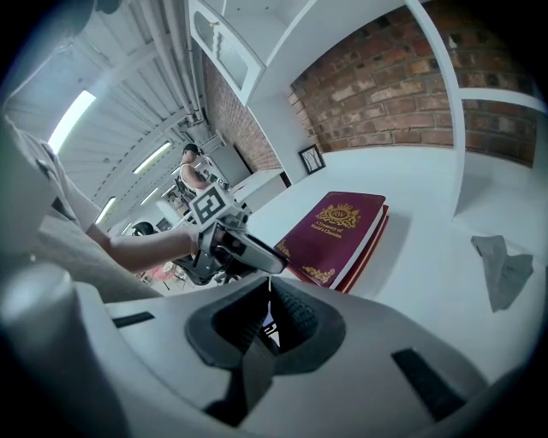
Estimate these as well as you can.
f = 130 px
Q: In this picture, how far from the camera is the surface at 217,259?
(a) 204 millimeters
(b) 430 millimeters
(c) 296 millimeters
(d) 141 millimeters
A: (a)
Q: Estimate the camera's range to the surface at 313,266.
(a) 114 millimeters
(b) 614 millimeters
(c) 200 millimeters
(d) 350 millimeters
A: (c)
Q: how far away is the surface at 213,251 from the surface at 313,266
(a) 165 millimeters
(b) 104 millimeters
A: (a)
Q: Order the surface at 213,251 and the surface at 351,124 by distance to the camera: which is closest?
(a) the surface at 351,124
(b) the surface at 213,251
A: (b)
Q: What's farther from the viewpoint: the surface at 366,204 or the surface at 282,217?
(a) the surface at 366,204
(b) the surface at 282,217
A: (b)
